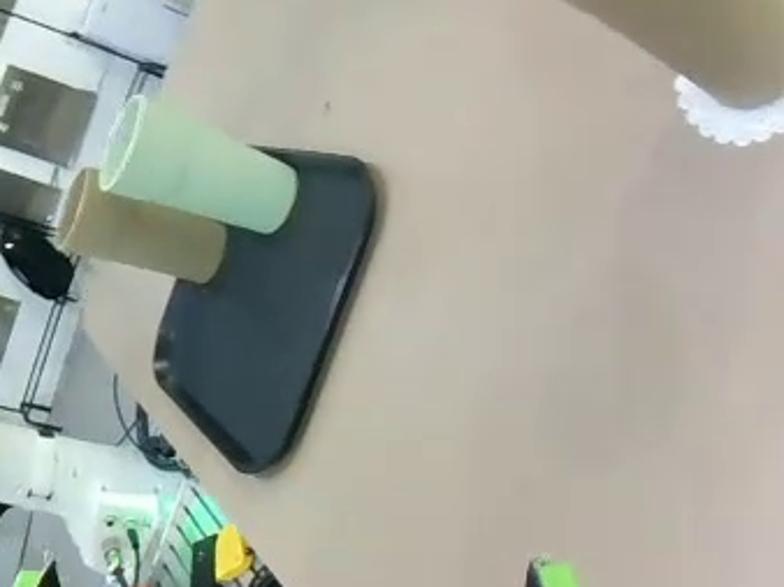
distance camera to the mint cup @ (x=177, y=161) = 66.2 cm
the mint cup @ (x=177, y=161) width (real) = 7.5 cm
